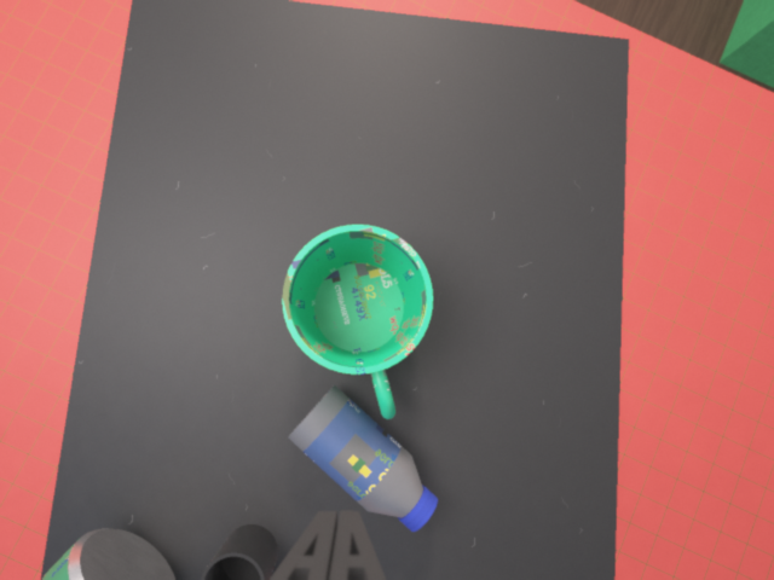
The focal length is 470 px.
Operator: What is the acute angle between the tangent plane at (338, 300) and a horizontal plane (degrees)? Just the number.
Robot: 0
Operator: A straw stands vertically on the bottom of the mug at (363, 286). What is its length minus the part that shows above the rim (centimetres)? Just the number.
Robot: 8.2
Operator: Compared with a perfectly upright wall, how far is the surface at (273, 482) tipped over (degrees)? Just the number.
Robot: 90
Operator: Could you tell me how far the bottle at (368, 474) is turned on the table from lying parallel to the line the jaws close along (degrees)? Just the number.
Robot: 42
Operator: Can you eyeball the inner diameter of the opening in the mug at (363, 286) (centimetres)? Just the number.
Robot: 9.0
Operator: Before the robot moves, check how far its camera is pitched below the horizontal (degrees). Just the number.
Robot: 83
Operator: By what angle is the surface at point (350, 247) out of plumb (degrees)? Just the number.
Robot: 6
